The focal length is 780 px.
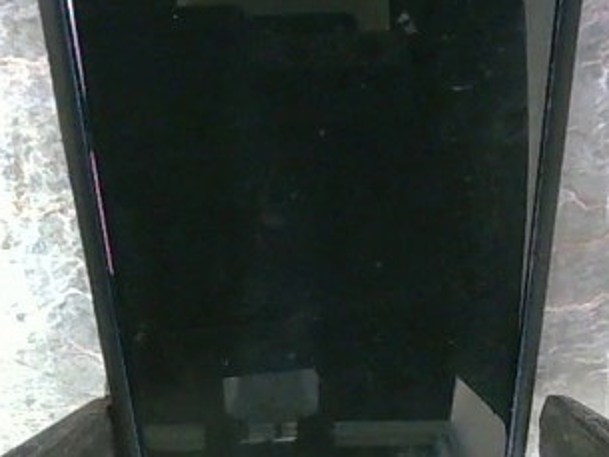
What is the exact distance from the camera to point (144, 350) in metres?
0.140

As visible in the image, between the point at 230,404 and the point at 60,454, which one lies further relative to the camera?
the point at 230,404

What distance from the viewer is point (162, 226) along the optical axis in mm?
131

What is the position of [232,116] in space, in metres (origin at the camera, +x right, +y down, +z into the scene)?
(-0.011, -0.017, 0.124)

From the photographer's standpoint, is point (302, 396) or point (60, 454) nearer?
point (60, 454)

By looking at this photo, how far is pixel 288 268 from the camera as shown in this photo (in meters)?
0.134

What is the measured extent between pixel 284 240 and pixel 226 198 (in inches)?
0.47

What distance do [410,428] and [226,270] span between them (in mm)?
48

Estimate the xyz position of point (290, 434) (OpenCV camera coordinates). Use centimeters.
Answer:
(-0.3, 4.0, 14.8)

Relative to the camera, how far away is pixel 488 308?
13.9 cm

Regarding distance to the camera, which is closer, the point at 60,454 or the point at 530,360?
the point at 60,454

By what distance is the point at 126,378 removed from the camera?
0.466 feet

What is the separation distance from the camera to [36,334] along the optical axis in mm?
144

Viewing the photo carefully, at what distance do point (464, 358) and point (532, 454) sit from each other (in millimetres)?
34

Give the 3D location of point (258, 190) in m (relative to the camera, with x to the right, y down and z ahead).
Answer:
(-0.007, -0.006, 0.129)

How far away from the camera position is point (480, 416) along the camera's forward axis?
0.149 m

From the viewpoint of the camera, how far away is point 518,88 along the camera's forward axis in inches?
4.91

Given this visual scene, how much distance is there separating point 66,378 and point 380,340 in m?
0.060

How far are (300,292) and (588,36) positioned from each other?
63 millimetres

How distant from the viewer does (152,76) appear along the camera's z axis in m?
0.121
